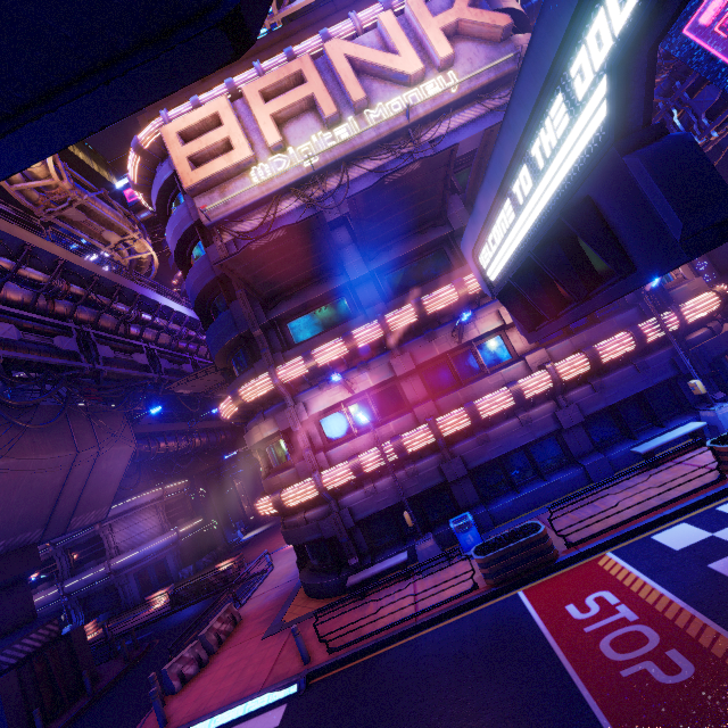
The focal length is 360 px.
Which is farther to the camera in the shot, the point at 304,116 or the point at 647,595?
the point at 304,116

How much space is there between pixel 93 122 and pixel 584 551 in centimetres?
1277

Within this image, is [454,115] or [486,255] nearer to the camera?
[486,255]

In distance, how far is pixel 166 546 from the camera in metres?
35.3

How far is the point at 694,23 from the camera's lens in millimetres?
13477

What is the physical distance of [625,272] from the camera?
7.62 ft

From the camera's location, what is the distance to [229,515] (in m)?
44.5

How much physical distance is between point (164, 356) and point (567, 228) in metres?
27.6

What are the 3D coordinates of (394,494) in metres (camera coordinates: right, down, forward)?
(1.22, 5.29, 14.79)

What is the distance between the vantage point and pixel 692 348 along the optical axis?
14.1m

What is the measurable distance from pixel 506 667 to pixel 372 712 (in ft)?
10.4

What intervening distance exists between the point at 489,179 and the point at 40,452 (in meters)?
22.6

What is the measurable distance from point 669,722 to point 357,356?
12597mm

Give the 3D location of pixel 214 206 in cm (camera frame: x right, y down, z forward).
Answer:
(-641, -675, 1560)

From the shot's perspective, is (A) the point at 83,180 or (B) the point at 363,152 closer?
(B) the point at 363,152

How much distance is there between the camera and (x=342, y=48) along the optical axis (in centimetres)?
1580

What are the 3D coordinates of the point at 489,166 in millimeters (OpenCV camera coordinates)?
(1176, -1846, 3404)

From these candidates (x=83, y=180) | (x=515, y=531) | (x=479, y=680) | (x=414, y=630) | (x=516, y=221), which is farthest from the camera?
(x=83, y=180)

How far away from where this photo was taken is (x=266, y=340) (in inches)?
637

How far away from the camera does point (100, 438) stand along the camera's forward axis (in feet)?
69.4

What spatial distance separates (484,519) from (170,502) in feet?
121

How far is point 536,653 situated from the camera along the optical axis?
7648mm

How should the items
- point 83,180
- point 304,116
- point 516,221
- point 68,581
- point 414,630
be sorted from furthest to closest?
point 68,581 → point 83,180 → point 304,116 → point 414,630 → point 516,221
